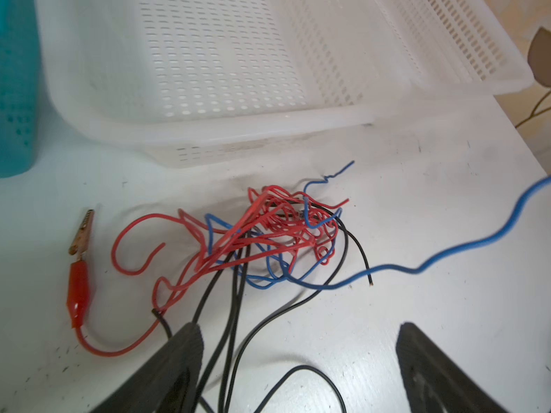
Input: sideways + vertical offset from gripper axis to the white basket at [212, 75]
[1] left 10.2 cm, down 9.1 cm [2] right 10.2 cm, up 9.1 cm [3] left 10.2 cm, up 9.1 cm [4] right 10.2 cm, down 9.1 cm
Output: [3] left 10.2 cm, up 9.1 cm
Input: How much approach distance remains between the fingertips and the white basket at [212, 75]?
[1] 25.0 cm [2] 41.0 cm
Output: [1] 25.0 cm
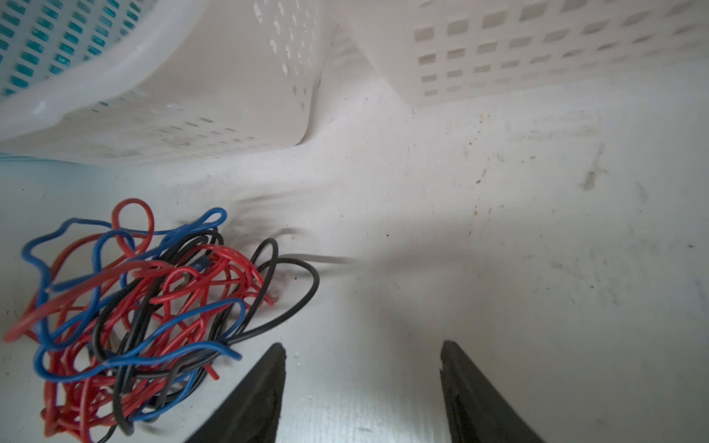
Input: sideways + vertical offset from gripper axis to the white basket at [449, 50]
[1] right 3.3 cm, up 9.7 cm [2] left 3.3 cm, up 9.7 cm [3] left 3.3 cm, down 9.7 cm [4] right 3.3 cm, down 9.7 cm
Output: [1] right 3.3 cm, up 9.7 cm
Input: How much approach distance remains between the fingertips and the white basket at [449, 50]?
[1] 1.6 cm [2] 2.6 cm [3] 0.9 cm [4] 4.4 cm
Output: [4] 4.4 cm
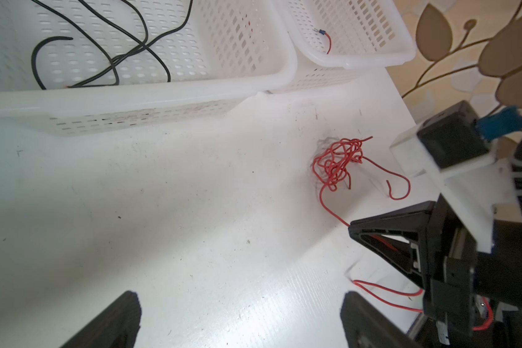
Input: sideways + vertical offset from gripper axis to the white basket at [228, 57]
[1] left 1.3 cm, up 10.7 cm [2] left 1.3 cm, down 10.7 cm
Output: [1] left 1.3 cm, up 10.7 cm
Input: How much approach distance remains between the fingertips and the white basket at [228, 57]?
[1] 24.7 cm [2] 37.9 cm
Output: [1] 24.7 cm
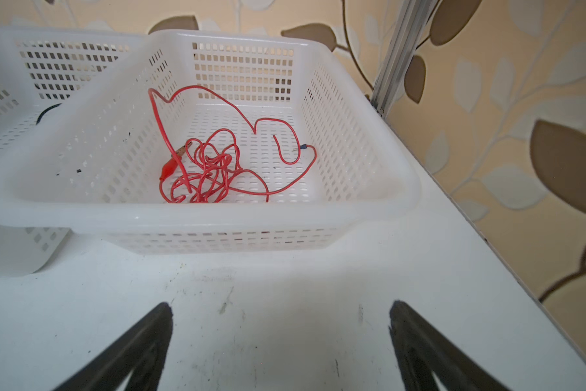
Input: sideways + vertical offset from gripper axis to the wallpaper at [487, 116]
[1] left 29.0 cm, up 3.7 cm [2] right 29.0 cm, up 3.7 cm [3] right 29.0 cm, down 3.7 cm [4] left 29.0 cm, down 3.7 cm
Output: [2] right 29.0 cm, up 3.7 cm
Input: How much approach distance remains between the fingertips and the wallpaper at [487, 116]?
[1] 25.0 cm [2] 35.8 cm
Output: [1] 25.0 cm
